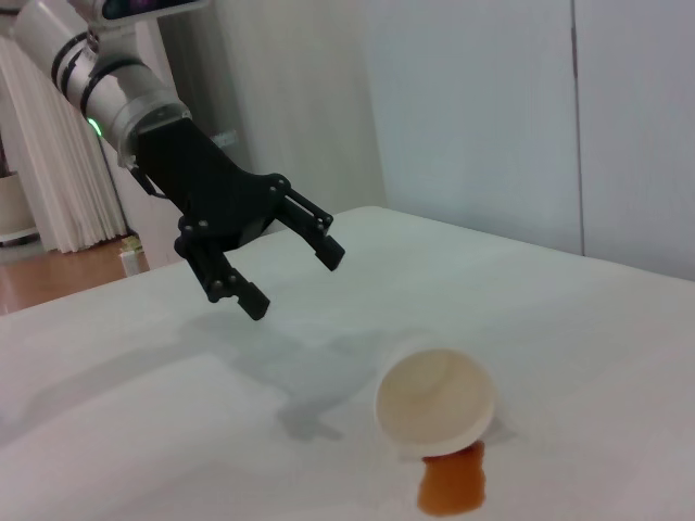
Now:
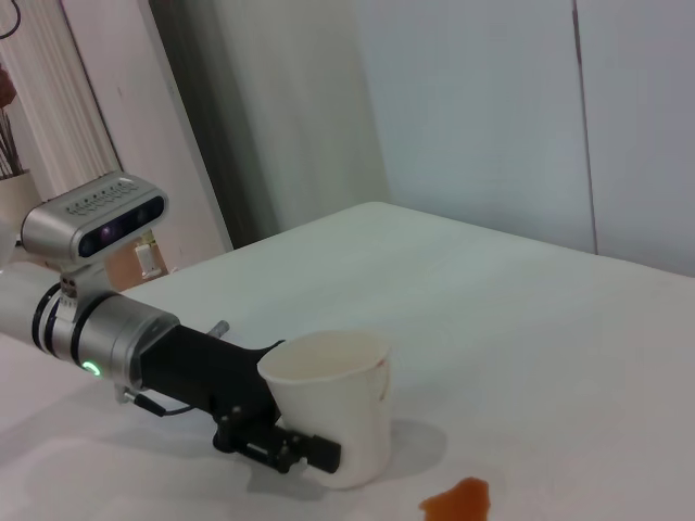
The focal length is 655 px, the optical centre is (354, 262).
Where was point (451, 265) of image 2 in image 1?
[446, 263]
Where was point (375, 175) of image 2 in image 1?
[369, 185]
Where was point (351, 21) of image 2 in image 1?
[353, 35]
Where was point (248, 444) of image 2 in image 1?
moved
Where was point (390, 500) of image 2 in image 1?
[394, 458]
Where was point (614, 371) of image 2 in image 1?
[600, 355]
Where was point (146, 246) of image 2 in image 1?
[131, 252]
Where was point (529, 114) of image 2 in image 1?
[525, 124]
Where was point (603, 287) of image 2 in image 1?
[590, 285]
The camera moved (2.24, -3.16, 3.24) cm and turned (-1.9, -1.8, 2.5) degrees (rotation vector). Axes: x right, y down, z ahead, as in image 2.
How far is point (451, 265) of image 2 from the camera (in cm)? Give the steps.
Match in image 1: (446, 263)
Lens distortion: small
Corrected for the turn = (446, 263) rotated by (1.9, 1.8, -2.5) degrees = (467, 237)
Disparity in y = 237 - 265 = -28 px
Pixels from centre = 237 - 262 = -25 px
Depth = (focal length * move down - pixels from centre * move ahead) / disparity = (655 * (-3.16) - (-25) * 3.24) / (-28) = (-2069.8 - (-81)) / (-28) = -1988.8 / (-28) = 71.0 cm
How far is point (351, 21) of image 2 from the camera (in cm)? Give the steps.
Match in image 1: (353, 35)
Lens distortion: small
Corrected for the turn = (353, 35) rotated by (1.9, 1.8, -2.5) degrees = (363, 10)
Disparity in x = 363 - 351 = 12 px
Pixels from centre = 363 - 354 = 9 px
Depth = (focal length * move right - pixels from centre * move ahead) / disparity = (655 * 2.24 - 9 * 3.24) / 12 = (1467.2 - 29.16) / 12 = 1438.04 / 12 = 119.8 cm
